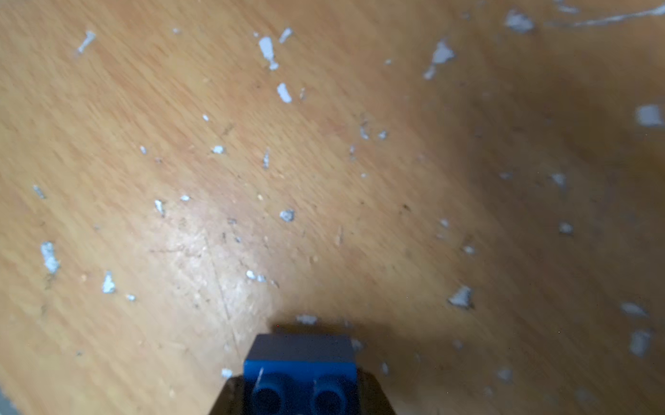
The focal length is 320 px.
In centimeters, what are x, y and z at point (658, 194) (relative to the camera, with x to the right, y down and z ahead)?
(10.2, -0.4, 11.8)

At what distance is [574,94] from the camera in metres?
0.116

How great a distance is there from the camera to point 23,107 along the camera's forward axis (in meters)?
0.107

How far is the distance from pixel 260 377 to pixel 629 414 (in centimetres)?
12.2

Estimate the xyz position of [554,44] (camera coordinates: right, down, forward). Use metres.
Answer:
(0.070, -0.049, 0.115)

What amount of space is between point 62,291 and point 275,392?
0.305 feet

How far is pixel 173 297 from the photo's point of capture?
111mm

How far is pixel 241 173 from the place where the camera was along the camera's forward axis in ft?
0.365

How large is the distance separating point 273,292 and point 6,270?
106 millimetres

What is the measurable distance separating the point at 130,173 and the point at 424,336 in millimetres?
118

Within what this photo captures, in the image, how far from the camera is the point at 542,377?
0.385 ft

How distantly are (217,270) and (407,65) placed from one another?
0.093m

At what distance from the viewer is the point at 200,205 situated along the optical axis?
110 millimetres

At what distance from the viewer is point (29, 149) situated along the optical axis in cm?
10.7

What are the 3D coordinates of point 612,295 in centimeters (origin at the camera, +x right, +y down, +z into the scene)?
(8.9, 2.7, 11.8)

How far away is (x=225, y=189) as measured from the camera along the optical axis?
0.111 meters

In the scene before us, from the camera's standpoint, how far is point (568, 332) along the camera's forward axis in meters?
0.117

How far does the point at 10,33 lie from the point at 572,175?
20.5 centimetres
